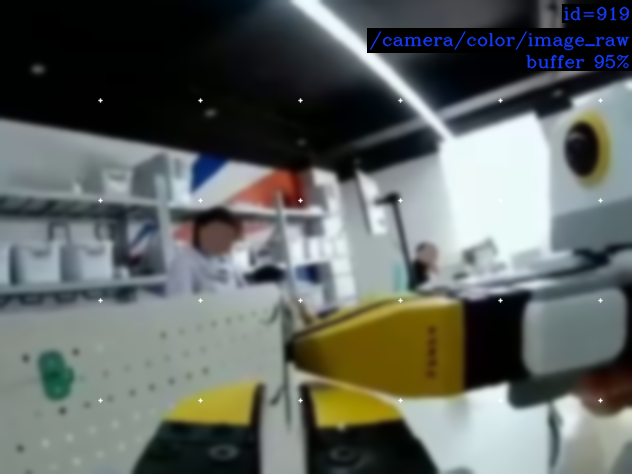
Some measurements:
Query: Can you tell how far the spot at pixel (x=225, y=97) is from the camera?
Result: 3.51 meters
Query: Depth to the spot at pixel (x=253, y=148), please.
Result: 4.35 meters
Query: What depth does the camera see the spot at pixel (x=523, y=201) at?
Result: 5.05 meters
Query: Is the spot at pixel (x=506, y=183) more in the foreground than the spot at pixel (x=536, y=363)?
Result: no
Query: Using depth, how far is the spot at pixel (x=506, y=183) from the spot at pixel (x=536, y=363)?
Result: 5.83 meters
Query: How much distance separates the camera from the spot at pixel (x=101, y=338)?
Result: 0.32 meters
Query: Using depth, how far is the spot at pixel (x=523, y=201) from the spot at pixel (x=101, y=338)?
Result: 5.72 meters
